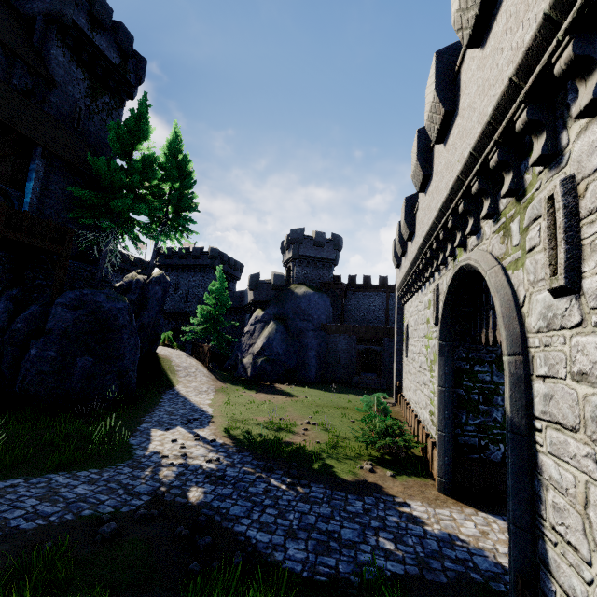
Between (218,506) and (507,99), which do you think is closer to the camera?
(507,99)

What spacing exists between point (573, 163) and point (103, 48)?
32.1m

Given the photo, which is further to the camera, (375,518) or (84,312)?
(84,312)

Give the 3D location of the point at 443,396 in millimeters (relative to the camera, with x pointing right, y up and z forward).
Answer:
(4548, -3086, 9359)

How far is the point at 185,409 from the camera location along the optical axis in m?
16.8

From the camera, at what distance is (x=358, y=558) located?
6117mm

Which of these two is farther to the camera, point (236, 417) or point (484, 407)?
point (236, 417)

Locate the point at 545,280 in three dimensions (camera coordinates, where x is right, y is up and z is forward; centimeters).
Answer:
(358, 26, 434)

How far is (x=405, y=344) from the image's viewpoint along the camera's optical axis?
1947cm

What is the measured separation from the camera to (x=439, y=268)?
10.9m

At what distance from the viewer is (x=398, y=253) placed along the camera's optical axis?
1830 cm

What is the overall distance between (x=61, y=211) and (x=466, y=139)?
70.5 feet

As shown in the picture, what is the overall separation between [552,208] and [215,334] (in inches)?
1233

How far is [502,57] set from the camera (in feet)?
16.0

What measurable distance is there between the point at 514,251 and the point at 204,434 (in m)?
12.8

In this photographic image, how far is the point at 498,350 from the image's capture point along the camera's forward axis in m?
9.34

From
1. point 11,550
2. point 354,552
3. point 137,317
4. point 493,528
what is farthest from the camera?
point 137,317

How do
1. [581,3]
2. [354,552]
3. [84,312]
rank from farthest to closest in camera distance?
[84,312] → [354,552] → [581,3]

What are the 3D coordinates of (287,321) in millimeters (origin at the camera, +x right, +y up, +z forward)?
(-1139, -2427, 31703)

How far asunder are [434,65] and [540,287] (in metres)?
6.92

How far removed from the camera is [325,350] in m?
30.5

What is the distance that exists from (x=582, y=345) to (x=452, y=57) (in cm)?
808

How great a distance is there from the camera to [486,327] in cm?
813
